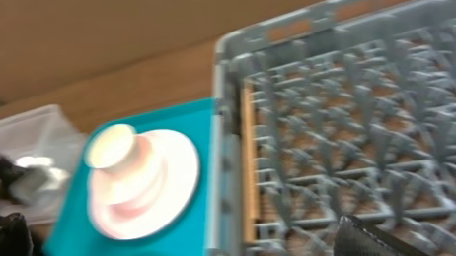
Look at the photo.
Give the distance from the end effector fingertips to the grey dish rack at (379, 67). (in inches)
17.5in
